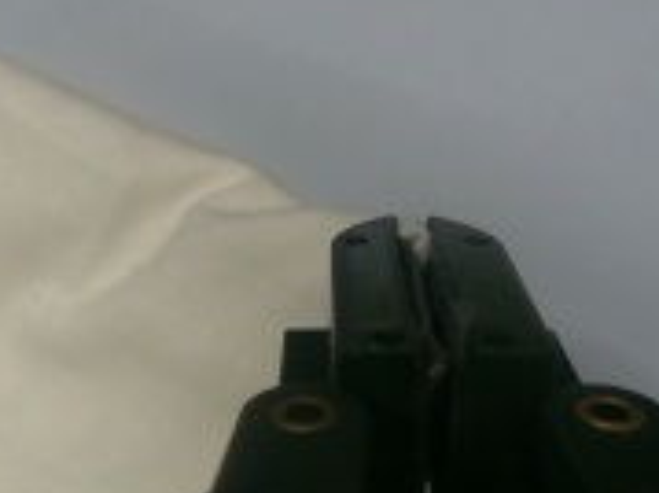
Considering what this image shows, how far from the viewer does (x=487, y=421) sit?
7.9 cm

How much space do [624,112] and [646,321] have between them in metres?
0.051

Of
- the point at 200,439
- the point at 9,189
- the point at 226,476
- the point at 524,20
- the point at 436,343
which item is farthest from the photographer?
the point at 524,20

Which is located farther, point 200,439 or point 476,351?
point 200,439

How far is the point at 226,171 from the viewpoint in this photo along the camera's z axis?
0.172m

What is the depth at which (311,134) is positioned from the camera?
17.8 centimetres

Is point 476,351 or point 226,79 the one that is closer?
point 476,351

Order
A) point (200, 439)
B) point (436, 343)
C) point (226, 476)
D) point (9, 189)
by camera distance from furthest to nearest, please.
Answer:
point (9, 189) > point (200, 439) > point (436, 343) > point (226, 476)

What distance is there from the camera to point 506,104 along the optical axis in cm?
18.1

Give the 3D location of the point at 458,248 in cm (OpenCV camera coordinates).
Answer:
(1.6, 0.0, 10.1)

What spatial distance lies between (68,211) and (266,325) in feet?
0.166

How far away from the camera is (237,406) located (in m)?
0.147

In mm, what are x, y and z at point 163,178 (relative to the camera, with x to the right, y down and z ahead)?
(-35, -15, 172)

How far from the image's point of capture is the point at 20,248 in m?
0.164

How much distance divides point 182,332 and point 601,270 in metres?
0.084

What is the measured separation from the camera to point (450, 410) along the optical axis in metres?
0.082

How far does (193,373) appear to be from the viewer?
0.151 m

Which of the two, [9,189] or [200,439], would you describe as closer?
[200,439]

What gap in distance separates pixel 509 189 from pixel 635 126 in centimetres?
3.4

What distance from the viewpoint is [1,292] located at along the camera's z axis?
0.160 meters

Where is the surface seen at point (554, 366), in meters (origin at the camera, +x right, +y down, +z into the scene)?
(0.022, 0.012, 0.077)

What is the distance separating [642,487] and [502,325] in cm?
2.3
